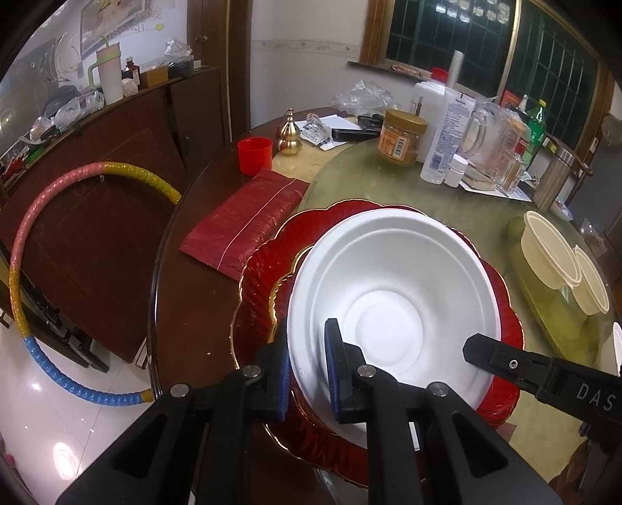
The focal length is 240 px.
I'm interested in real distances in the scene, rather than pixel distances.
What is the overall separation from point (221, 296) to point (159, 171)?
3.040 feet

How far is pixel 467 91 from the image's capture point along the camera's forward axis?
1005 mm

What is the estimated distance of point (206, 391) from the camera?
0.072m

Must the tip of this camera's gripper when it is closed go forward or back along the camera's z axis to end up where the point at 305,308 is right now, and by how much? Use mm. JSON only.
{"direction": "back", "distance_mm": 28}

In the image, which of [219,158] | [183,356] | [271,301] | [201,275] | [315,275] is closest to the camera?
[315,275]

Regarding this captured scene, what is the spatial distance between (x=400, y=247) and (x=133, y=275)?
101.1 centimetres

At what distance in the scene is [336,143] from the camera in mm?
426

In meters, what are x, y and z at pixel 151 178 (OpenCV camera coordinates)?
(-0.567, -0.307, 0.690)

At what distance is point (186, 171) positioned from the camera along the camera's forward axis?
983mm

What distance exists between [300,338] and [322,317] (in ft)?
0.098

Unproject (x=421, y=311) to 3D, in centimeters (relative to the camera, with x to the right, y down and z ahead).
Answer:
(7.9, 3.4, 15.2)

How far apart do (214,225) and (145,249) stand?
0.821m

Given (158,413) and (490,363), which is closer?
(158,413)

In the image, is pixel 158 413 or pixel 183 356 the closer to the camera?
pixel 158 413

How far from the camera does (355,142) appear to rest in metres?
0.440

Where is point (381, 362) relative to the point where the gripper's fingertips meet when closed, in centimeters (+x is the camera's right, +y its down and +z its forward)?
(4.6, 2.7, 0.6)

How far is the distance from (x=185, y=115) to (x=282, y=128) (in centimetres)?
89.3

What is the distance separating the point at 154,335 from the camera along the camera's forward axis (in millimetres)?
180

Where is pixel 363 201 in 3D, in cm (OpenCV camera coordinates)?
(4.6, -5.2, 19.1)

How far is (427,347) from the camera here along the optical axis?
0.141 meters

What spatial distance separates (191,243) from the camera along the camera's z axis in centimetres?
23.5

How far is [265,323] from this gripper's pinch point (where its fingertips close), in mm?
25

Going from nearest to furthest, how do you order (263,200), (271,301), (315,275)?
(315,275) → (271,301) → (263,200)

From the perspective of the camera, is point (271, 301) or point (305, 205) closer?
point (271, 301)

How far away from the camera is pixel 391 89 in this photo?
3.795ft

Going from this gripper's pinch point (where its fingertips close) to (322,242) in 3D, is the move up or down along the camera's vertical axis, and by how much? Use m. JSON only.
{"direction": "up", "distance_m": 0.045}

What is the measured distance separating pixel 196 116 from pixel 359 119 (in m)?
0.904
